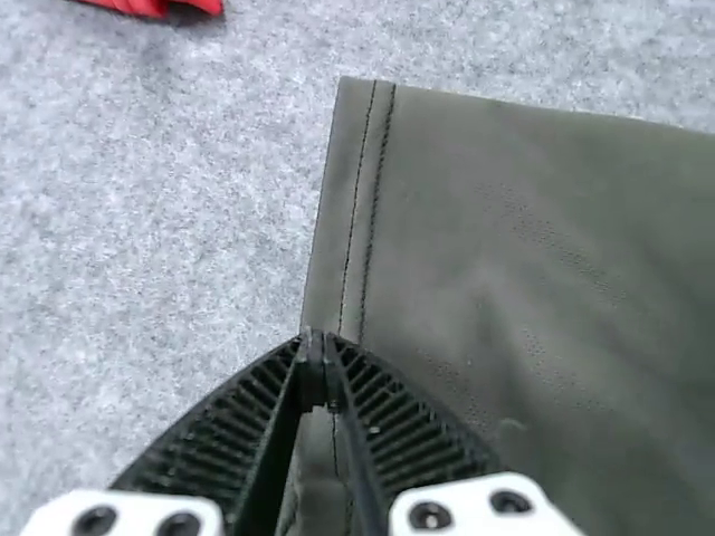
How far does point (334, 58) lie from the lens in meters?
0.191

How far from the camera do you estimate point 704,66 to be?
173 mm

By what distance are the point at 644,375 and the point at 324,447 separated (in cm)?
9.1

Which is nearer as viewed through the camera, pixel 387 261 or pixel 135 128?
pixel 387 261

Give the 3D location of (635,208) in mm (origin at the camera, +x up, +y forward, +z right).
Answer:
(16, 152, 87)

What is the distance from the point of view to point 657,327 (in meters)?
0.143

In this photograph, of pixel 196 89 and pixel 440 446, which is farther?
pixel 196 89

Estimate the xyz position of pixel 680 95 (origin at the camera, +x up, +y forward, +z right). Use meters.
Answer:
(0.056, 0.170, 0.112)

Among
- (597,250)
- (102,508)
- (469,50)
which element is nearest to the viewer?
(102,508)

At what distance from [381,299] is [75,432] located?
0.105 m

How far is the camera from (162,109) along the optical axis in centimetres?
19.3

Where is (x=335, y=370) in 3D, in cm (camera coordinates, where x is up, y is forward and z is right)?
(-2.4, 11.2, -0.2)

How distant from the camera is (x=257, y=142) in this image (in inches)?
7.25

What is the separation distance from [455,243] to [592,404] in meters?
0.058

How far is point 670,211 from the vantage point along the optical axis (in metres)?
0.151

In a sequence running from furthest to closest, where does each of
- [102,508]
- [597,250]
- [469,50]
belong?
[469,50] → [597,250] → [102,508]

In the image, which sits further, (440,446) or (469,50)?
(469,50)

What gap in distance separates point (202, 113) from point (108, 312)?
79 millimetres

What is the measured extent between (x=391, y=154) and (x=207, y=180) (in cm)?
6.6

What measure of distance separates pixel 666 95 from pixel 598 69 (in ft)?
0.077

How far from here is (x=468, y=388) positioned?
145mm

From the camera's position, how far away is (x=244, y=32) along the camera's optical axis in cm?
19.9

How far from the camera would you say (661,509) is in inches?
5.14
